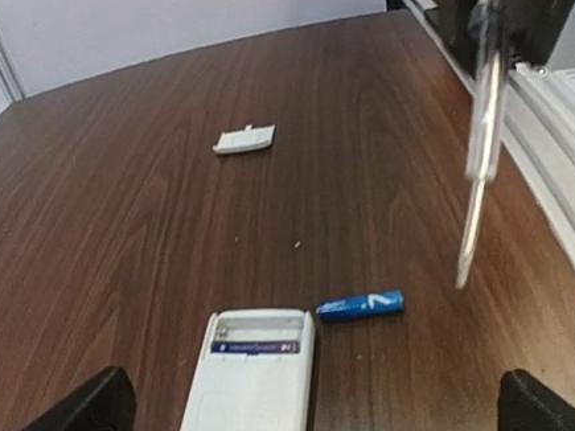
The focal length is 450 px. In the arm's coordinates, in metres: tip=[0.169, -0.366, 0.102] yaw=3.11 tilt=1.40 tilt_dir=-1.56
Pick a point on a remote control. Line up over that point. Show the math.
Remote control: pixel (246, 401)
Going straight down, the gripper lands: below the image
Gap right in the image ≈ -0.046 m
Gap up in the image ≈ 0.040 m
Image right, in the arm's axes = (cos(yaw), sin(yaw)) = (cos(3.11), sin(3.11)) = (-1.000, 0.032)
Image up, in the arm's axes = (-sin(yaw), cos(yaw)) = (-0.032, -1.000)
Move = gap right × image right + gap up × image up = -0.046 × (-1.000, 0.032) + 0.040 × (-0.032, -1.000) = (0.045, -0.041) m
Goal = tip + move = (0.169, -0.366) + (0.045, -0.041) = (0.214, -0.407) m
Length of the move = √(0.045² + (-0.041)²) = 0.061 m
Lined up already (within 0.02 m)? 0.061 ≥ 0.02, so no
